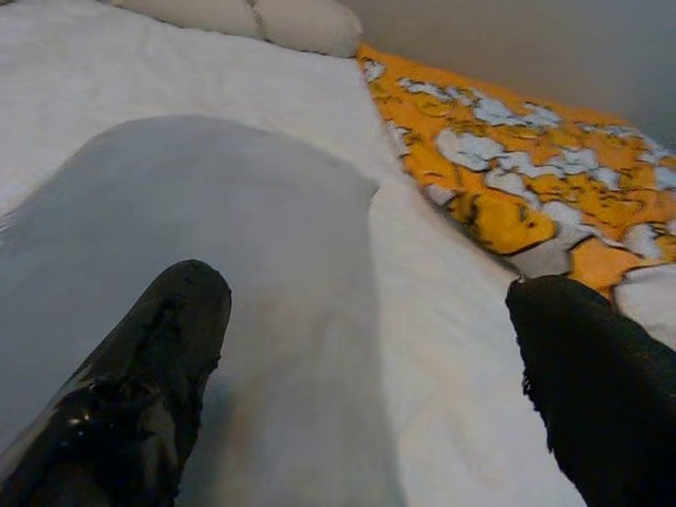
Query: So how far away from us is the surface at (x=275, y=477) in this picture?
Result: 14.0 cm
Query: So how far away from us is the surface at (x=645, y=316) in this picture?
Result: 42.1 cm
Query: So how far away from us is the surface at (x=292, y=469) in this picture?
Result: 14.4 cm
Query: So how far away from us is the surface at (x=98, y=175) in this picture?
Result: 24.4 cm
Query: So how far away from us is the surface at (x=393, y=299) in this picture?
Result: 42.5 cm
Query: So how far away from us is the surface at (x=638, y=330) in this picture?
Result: 7.2 cm
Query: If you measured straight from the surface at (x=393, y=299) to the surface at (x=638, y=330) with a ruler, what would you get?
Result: 35.5 cm
